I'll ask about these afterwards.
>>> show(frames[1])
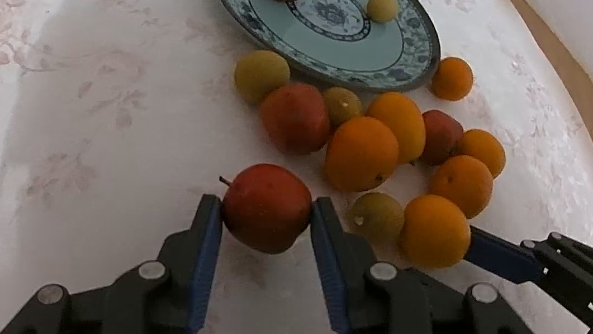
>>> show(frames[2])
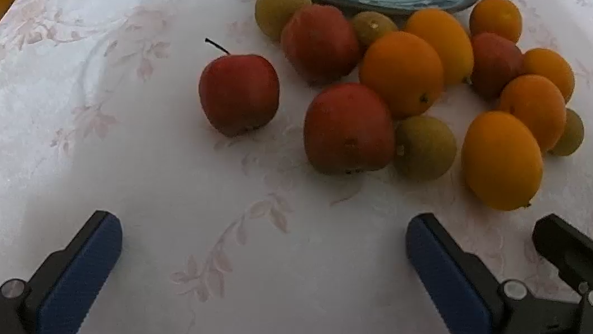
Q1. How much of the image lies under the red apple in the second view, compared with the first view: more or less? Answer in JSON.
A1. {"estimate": "more"}

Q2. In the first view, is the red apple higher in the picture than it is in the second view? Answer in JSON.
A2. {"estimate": "no"}

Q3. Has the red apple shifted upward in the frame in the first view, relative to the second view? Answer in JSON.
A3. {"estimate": "no"}

